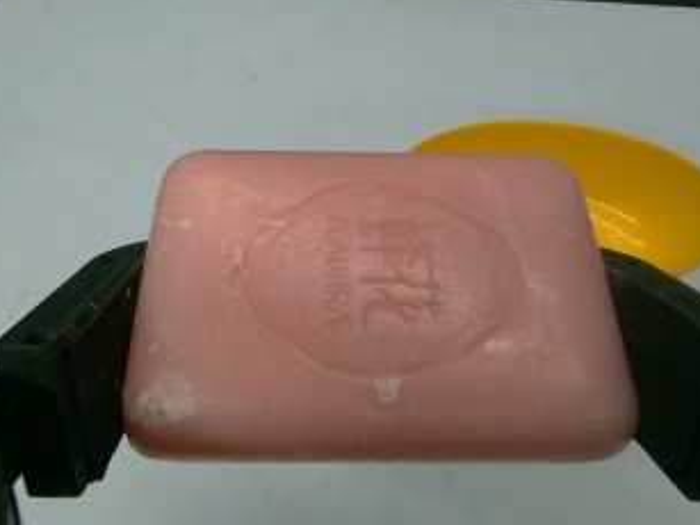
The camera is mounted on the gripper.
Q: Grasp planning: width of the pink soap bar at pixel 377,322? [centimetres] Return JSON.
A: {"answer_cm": 4.9}
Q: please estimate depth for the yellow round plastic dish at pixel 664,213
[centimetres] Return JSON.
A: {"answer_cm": 20.3}
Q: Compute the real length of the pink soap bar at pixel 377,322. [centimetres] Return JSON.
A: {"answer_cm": 7.4}
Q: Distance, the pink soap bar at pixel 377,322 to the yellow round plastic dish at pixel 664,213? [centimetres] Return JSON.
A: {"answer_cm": 18.7}
